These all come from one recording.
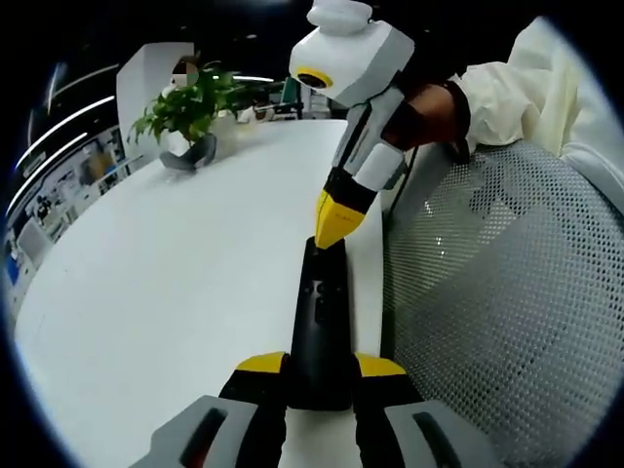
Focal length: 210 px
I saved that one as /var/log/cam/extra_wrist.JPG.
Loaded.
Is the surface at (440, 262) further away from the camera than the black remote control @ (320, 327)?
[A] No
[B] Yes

B

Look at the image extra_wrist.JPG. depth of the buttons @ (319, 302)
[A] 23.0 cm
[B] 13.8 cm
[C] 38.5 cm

B

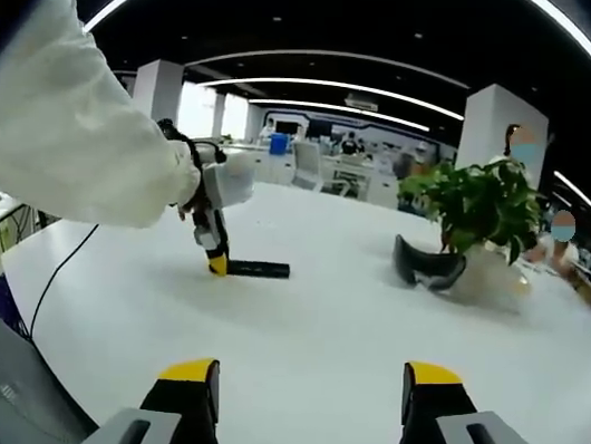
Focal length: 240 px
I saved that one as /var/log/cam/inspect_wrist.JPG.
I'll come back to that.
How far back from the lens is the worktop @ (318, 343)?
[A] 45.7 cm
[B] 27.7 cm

B

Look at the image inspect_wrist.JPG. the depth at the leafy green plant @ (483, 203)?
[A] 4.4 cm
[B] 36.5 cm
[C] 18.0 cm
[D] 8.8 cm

B

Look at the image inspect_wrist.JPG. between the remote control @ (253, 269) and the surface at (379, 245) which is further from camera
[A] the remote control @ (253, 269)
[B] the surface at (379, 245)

B

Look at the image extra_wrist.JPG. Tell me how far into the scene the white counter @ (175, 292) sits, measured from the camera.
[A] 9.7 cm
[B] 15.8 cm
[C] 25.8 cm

B

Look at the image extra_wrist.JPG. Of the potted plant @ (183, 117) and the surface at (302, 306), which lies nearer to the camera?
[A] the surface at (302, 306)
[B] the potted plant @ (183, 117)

A

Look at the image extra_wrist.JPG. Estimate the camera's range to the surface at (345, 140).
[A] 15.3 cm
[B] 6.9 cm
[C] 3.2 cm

A

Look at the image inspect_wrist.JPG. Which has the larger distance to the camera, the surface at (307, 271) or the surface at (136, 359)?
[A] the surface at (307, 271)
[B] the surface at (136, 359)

A

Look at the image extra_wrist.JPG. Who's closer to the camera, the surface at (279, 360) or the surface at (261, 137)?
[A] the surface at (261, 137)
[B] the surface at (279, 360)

B

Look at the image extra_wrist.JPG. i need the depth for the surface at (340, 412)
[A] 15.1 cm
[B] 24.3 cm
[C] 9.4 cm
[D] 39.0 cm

C

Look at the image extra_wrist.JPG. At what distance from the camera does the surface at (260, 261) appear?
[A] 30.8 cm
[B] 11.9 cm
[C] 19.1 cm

C

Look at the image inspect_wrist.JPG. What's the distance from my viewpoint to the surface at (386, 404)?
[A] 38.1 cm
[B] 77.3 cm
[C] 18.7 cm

C

